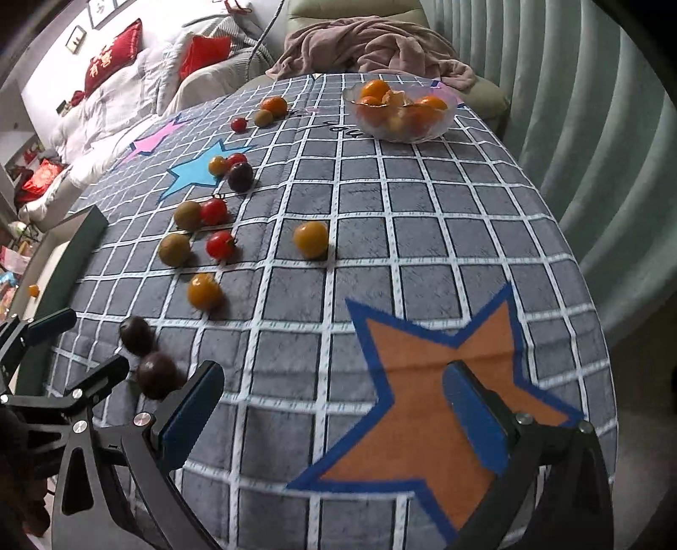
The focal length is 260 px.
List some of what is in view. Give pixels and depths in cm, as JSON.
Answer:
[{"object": "orange star", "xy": [427, 381], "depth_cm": 11.7}]

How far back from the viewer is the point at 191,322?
0.148 m

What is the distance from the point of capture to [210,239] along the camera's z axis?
0.164m

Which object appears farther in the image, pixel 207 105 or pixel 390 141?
pixel 207 105

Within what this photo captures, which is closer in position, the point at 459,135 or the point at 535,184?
the point at 459,135

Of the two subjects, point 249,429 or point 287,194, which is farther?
point 287,194

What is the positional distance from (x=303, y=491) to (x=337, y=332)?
0.084m

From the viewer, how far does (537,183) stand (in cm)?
55.6

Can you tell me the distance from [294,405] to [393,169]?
0.202 m

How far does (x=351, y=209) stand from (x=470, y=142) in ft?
0.617

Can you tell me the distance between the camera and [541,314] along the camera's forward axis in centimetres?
12.4

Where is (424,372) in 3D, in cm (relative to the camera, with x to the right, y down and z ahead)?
(4.6, 4.1, 11.9)

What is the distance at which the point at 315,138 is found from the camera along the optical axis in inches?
10.00

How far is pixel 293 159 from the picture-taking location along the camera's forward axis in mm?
232

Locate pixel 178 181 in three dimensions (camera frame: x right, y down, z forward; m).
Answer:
(-0.183, -0.129, 0.252)

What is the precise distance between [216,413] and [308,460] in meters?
0.054

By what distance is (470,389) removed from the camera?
8.2cm

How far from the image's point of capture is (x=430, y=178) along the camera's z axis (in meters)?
0.200
